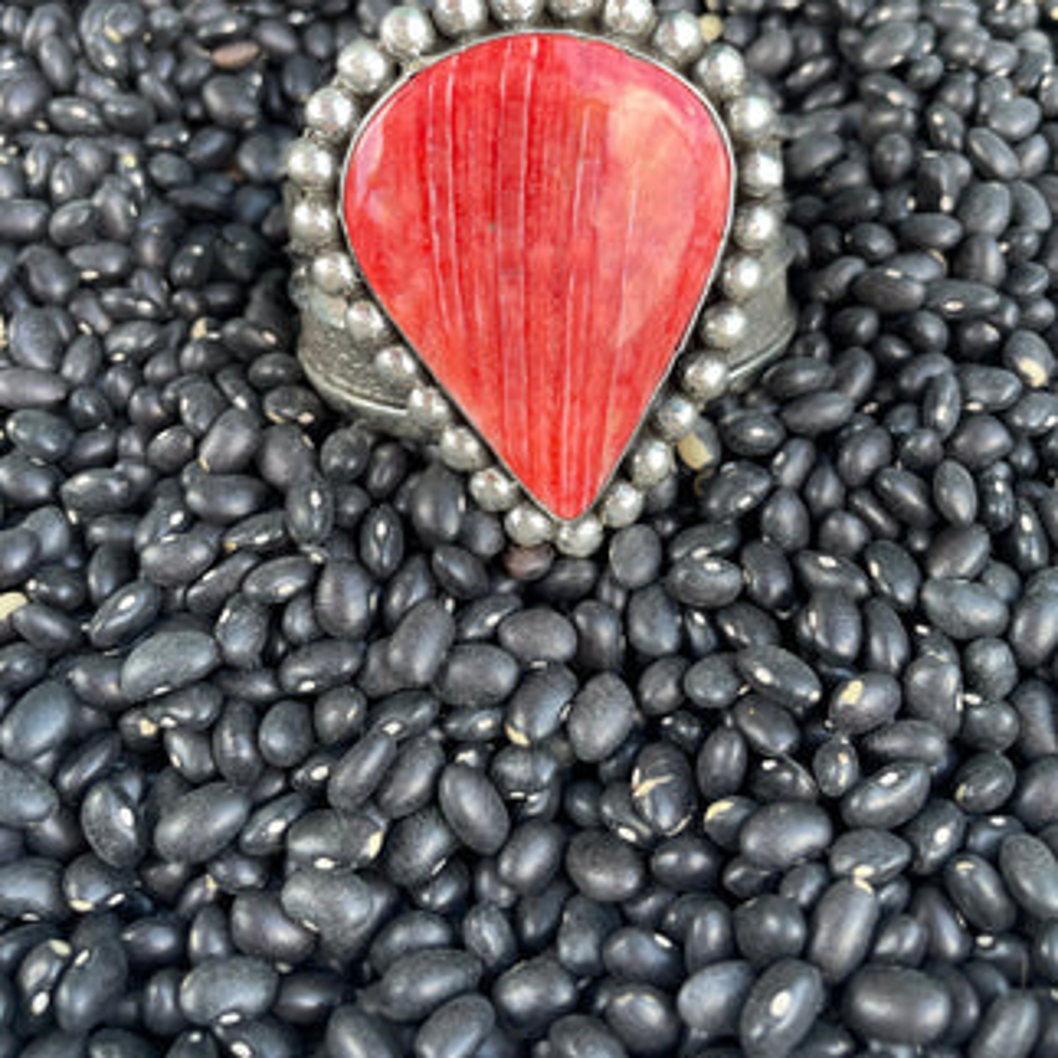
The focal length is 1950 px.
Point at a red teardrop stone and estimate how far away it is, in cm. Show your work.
Pixel: (542, 240)
Edges: (522, 34), (571, 515)
Apparent size = sqrt((571 - 522)**2 + (515 - 34)**2) = 483 px
True size ~ 5.2 cm
Depth = focal length * true size / apparent size = 1950 * 5.2 / 483 = 21.0 cm
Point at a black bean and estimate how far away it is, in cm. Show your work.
Pixel: (895, 1007)
Edges: (846, 997), (951, 1013)
Apparent size = sqrt((951 - 846)**2 + (1013 - 997)**2) = 106 px
True size ~ 1.0 cm
Depth = focal length * true size / apparent size = 1950 * 1.0 / 106 = 18.4 cm
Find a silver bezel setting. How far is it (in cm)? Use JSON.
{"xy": [371, 335], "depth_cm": 21.5}
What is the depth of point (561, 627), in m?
0.213
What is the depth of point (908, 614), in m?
0.216
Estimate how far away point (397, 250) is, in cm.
21.4
